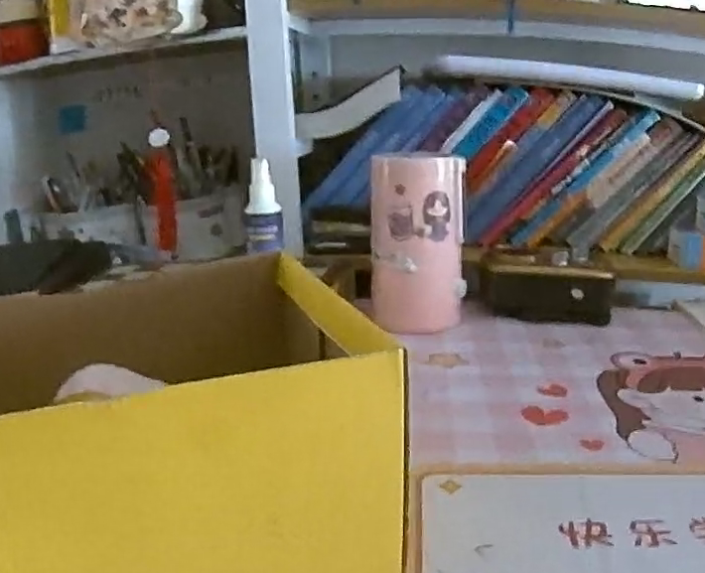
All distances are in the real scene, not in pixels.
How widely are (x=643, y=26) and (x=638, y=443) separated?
0.508 m

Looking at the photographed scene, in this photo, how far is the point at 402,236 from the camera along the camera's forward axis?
0.655 meters

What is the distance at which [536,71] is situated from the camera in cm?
77.1

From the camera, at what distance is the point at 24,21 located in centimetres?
81.1

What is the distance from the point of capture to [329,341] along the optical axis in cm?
38.6

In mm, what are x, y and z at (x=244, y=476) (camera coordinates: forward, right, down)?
(282, -42, 74)

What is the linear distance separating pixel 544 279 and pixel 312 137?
29.1cm

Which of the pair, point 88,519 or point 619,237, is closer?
point 88,519

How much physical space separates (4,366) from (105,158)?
2.296 ft

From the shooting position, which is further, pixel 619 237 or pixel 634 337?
pixel 619 237

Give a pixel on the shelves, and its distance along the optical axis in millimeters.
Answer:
[621,13], 710 millimeters

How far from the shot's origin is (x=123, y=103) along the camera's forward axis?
3.481 ft

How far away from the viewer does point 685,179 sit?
79.9cm

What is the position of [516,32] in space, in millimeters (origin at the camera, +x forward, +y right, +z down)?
(825, 190, -305)

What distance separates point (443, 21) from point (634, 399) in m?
0.508

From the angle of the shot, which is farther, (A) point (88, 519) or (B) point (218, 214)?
(B) point (218, 214)

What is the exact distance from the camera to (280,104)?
754mm

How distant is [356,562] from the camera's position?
1.024 feet
